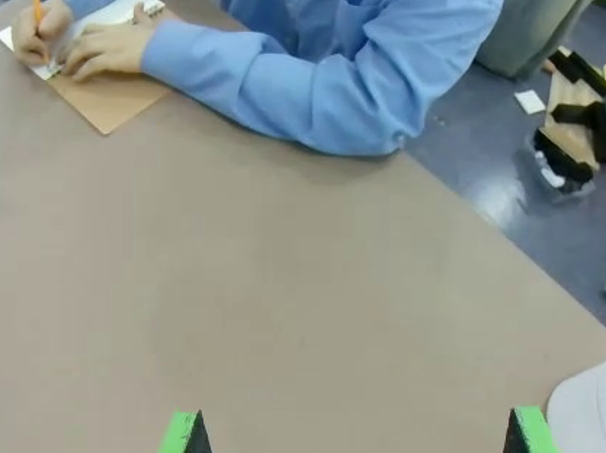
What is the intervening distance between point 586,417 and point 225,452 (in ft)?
1.139

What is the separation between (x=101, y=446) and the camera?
0.423 m

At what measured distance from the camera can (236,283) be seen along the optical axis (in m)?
0.525

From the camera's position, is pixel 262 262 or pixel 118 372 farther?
pixel 262 262

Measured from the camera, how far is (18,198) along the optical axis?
527mm

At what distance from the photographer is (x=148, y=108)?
0.614 m

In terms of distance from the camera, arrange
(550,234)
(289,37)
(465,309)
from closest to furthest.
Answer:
(465,309) < (289,37) < (550,234)

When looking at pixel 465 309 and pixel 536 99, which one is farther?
pixel 536 99

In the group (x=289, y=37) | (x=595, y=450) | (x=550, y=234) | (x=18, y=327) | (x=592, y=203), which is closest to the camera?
(x=595, y=450)

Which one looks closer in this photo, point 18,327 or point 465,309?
point 18,327

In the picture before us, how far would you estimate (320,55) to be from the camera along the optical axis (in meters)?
0.755

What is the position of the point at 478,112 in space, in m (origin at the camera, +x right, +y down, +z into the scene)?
(0.708, -0.478, 2.051)

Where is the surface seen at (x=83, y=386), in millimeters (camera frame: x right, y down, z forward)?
(-207, 143, 446)

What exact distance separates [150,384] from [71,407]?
0.079m

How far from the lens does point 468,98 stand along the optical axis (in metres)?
2.083

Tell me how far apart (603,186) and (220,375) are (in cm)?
208.0

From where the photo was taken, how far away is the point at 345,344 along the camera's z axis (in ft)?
1.683

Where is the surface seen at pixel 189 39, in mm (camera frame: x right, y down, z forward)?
(-138, -223, 597)

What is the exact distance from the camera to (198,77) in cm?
59.2

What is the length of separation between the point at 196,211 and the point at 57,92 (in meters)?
0.255

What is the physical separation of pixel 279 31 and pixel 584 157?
5.755ft

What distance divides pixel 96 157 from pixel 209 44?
184 millimetres

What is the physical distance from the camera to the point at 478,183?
73.29 inches
